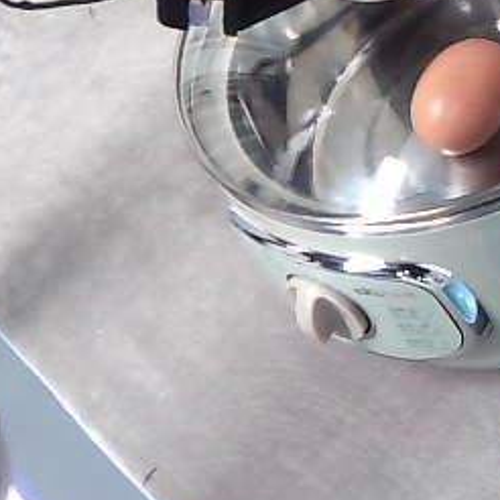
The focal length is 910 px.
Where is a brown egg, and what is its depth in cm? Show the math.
Position in the image: (464, 92)
Edges: (463, 41), (463, 155)
Size in pixels = 155 − 41 = 114 px
Real size ≈ 5.1 cm
Distance = focal length × real size ÷ size in pixels = 910 × 5.1 ÷ 114 = 40.7 cm
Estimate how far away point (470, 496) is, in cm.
40.0
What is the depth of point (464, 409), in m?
0.422
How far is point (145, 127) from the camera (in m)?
0.628
